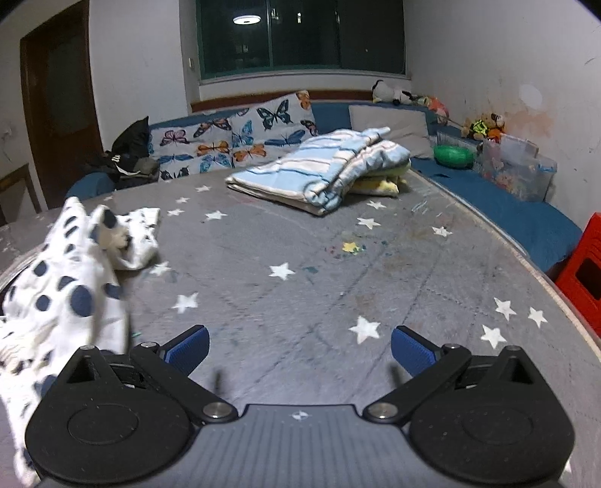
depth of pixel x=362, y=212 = 0.33 m.
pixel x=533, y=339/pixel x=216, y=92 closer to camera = Pixel x=533, y=339.
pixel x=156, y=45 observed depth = 1.43 m.
